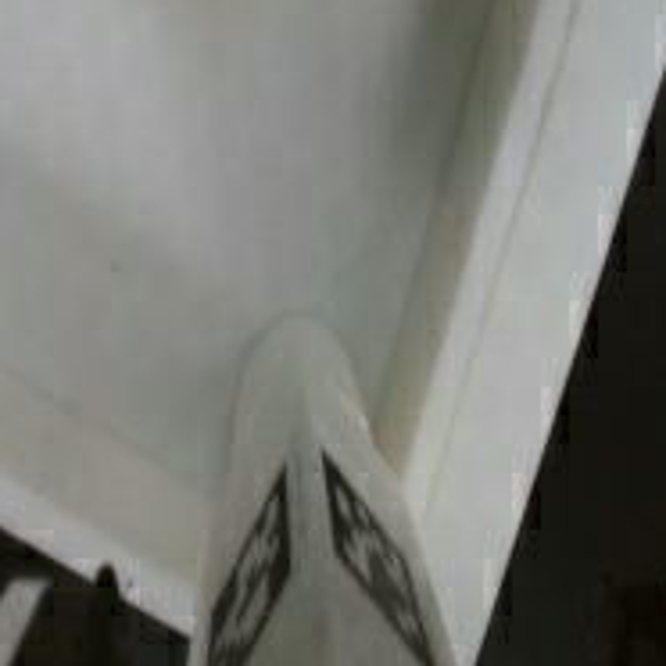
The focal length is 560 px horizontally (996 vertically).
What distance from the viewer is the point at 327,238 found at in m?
0.14

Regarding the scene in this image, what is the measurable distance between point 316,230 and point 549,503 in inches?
3.13

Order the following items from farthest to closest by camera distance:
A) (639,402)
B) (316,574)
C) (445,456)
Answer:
(639,402), (445,456), (316,574)

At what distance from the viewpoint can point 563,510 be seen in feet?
0.53

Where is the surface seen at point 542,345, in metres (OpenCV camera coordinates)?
(0.045, 0.001, 0.122)

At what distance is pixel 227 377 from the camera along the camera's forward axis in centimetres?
14.4

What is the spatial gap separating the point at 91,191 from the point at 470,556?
0.10 m

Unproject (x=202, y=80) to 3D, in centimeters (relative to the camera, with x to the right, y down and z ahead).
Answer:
(-3.1, -3.3, 13.1)

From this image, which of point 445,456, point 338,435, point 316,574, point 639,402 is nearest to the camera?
point 316,574

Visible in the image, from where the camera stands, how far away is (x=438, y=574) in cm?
12.9

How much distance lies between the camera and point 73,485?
123 mm

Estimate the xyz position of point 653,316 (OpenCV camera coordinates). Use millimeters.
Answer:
(86, -2, 155)

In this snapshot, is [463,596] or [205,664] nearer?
[205,664]

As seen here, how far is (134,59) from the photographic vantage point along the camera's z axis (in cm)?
12.9

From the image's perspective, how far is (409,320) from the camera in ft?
0.46

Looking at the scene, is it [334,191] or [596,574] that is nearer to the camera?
[334,191]

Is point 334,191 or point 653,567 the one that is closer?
point 334,191

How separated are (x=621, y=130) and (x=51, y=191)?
0.411 ft

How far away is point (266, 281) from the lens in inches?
5.54

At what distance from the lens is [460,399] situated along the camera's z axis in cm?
12.2

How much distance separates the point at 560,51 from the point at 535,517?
7.8cm

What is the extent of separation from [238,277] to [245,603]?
66mm

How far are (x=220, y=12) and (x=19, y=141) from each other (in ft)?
0.16
